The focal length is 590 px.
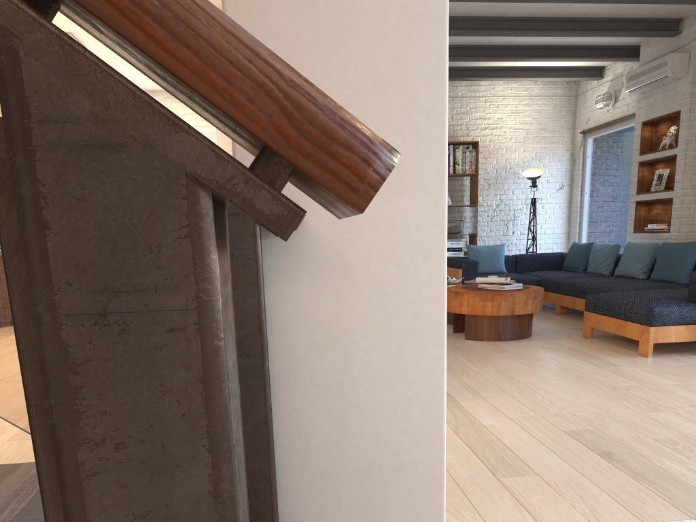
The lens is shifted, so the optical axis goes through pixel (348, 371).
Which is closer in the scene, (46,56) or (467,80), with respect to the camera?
(46,56)

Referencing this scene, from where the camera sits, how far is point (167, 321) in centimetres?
29

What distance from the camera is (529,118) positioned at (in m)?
8.59

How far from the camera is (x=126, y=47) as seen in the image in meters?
0.29

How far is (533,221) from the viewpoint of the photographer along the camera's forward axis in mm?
8624

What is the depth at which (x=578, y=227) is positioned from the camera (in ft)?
28.8

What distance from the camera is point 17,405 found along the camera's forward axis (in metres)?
0.33

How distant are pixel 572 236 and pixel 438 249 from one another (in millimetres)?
8473

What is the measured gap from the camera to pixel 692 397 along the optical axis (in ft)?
11.4

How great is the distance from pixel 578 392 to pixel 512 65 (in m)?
5.75

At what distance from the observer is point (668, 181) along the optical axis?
6704 mm

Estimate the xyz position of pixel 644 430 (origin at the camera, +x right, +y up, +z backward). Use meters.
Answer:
(1.47, -0.29, -2.94)

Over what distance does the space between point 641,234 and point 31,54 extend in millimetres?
7749

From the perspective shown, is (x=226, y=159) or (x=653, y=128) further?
(x=653, y=128)

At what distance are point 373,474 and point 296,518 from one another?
0.21 meters

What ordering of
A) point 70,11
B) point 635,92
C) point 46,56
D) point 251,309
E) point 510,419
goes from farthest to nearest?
1. point 635,92
2. point 510,419
3. point 251,309
4. point 70,11
5. point 46,56

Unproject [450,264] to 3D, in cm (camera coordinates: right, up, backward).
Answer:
(131, 137, -759)

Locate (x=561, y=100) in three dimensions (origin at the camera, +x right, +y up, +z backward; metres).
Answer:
(3.10, 3.92, -8.58)

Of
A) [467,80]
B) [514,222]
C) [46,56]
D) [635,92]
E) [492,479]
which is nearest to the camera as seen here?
[46,56]

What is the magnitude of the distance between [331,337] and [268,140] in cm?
104

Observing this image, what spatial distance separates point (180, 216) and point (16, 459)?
171 mm

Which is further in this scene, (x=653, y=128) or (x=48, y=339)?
(x=653, y=128)

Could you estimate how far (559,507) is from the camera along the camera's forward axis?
7.11 ft
